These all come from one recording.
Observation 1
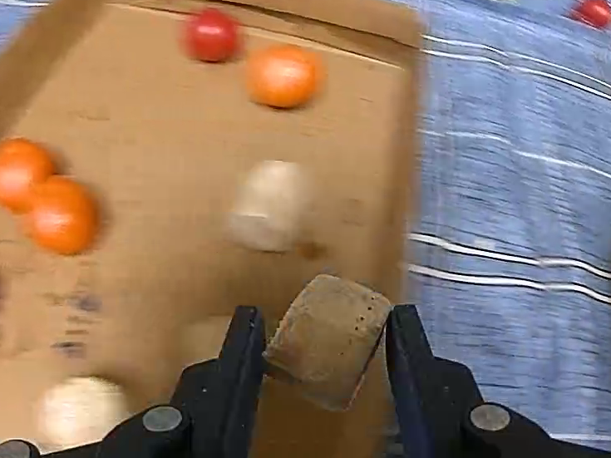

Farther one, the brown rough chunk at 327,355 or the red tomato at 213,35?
the red tomato
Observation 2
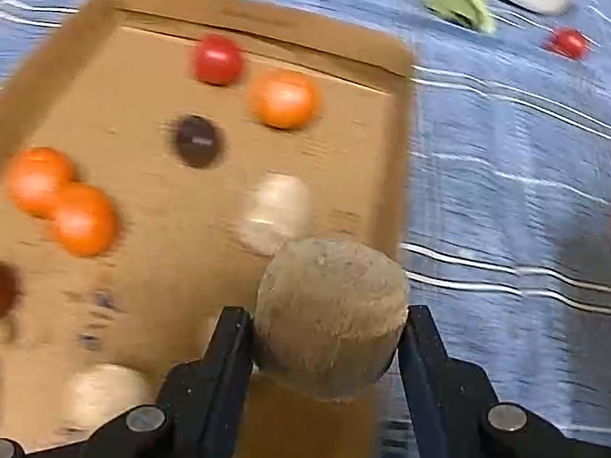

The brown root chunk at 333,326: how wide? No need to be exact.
32 mm
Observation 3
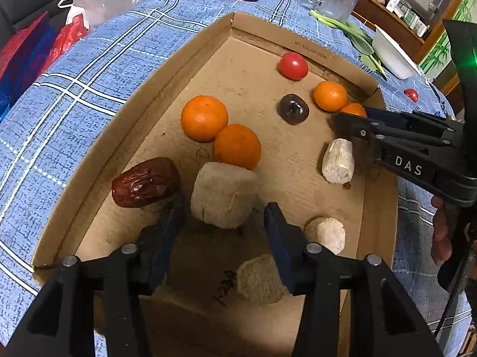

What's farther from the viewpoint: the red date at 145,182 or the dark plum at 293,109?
the dark plum
